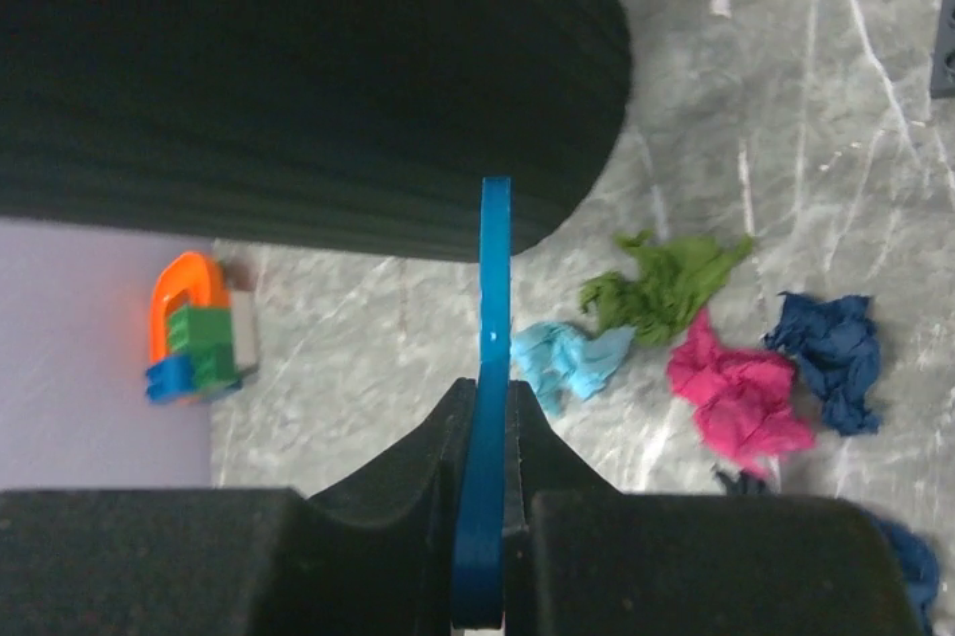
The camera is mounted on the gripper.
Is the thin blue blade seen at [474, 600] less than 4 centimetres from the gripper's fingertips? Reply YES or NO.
NO
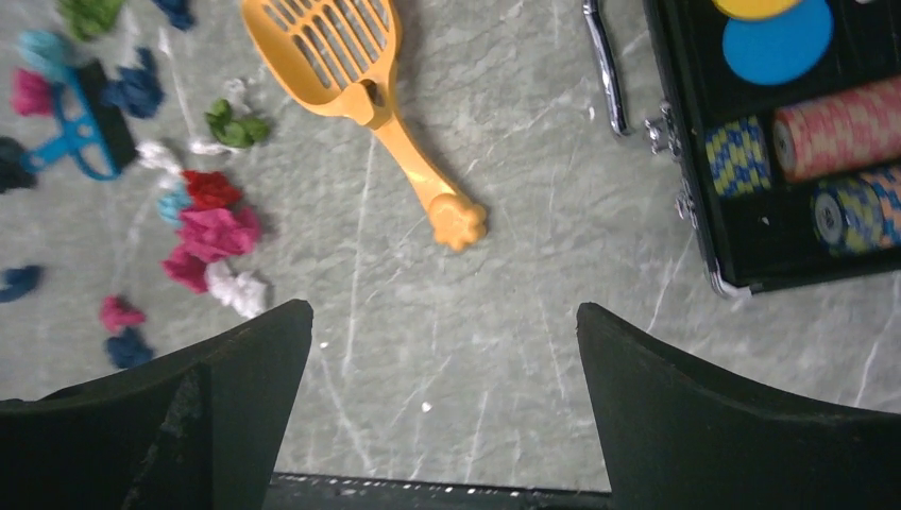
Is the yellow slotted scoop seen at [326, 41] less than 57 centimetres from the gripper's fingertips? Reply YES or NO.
YES
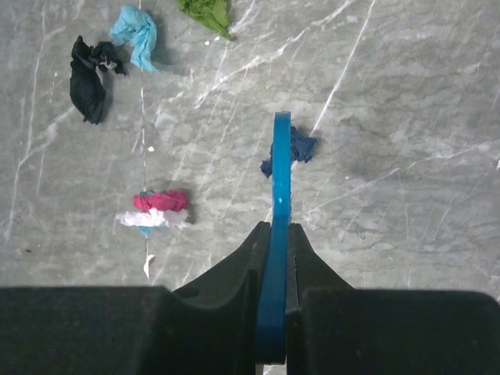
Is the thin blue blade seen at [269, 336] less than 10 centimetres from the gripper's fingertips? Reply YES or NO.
YES
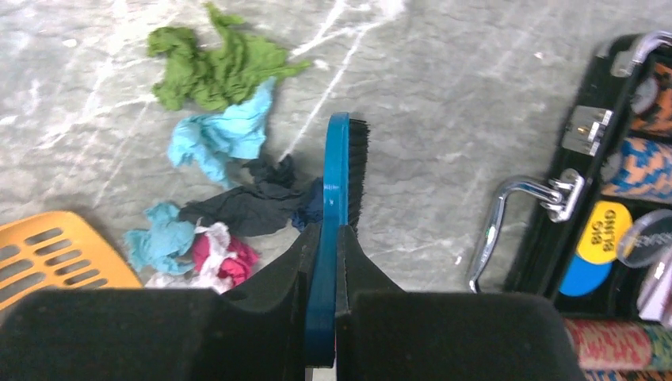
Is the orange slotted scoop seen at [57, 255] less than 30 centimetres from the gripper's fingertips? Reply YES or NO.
YES
